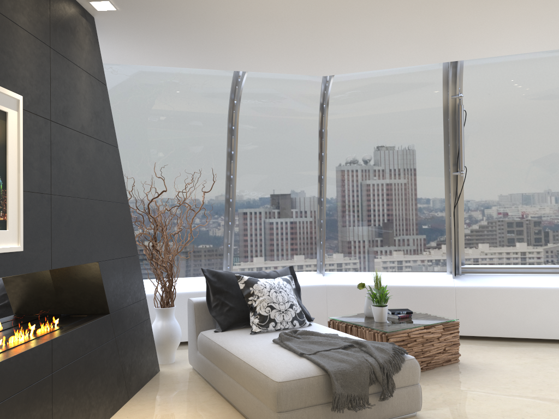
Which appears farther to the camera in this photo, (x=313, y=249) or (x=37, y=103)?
(x=313, y=249)

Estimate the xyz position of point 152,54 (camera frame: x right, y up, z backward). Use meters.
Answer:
(-1.11, 1.35, -4.20)

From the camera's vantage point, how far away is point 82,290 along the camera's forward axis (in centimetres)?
352

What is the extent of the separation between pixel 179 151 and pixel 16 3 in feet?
10.8

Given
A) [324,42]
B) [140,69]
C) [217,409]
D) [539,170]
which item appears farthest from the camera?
[539,170]

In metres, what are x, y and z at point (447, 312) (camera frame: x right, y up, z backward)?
(1.99, -1.22, -5.73)

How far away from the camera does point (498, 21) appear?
12.1 feet

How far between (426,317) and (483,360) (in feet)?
2.24

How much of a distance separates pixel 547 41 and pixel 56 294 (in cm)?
446

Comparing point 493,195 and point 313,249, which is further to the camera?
point 313,249

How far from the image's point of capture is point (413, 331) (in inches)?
176

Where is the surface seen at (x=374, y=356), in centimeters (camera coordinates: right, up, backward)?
(65, -102, -335)

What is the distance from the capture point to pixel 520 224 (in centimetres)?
584

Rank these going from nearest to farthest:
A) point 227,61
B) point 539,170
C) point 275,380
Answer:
point 275,380
point 227,61
point 539,170

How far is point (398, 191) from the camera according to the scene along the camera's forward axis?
20.1 ft

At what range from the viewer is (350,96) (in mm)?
5923

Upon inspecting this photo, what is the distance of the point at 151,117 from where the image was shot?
18.4 feet

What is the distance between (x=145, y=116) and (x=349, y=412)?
13.0 ft

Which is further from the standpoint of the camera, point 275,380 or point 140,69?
point 140,69

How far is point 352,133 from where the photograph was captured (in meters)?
6.11

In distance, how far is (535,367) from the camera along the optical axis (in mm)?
4537

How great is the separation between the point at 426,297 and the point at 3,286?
451cm

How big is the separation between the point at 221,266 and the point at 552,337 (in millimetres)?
3972
